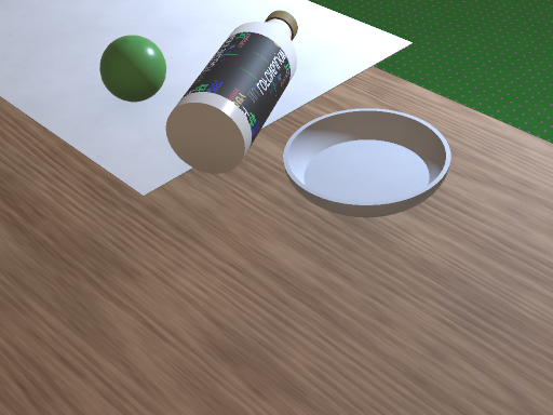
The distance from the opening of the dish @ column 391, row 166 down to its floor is 2.0cm.
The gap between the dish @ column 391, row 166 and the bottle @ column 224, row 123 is 2.6cm.
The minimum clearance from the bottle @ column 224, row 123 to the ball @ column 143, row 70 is 4.4cm.
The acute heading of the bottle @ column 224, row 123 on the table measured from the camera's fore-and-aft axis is 21 deg.
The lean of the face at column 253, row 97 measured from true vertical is 33 deg.
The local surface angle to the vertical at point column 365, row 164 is 90 deg.
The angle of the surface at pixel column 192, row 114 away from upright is 0 deg.
